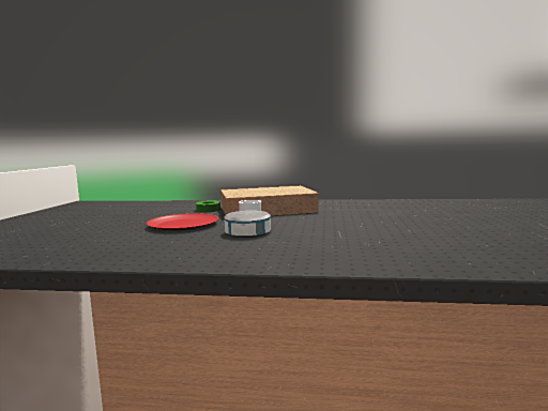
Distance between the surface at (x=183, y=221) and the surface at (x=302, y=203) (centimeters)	27
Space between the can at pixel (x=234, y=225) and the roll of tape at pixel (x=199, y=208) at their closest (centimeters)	20
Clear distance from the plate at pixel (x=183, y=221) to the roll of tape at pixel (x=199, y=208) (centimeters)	7
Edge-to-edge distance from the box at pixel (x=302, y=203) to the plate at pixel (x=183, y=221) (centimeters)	3
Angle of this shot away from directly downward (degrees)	80
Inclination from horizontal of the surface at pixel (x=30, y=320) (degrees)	90
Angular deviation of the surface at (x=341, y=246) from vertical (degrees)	90
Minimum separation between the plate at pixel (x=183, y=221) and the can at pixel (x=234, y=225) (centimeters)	5
